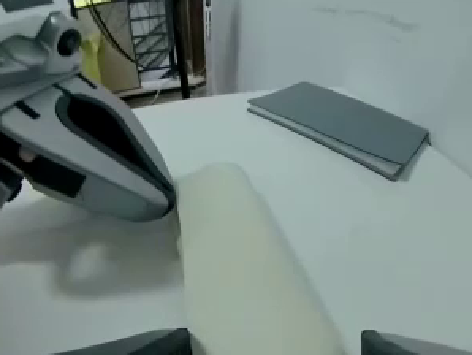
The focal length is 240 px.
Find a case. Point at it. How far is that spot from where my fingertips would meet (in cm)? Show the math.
Where the fingertips would meet: at (256, 324), depth: about 10.7 cm
Case: at (246, 281), depth: about 11.9 cm
Forward = object depth - fingertip depth = 11.9 - 10.7 = 1.2 cm
Right of the fingertips: about -0.6 cm
Down from the fingertips: about -1.8 cm
Distance = sqrt(forward^2 + right^2 + down^2) = sqrt(1.2^2 + (-0.6)^2 + (-1.8)^2) = 2.2 cm
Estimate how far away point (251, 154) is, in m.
0.252
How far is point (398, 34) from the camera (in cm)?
29.3
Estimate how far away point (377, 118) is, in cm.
31.1
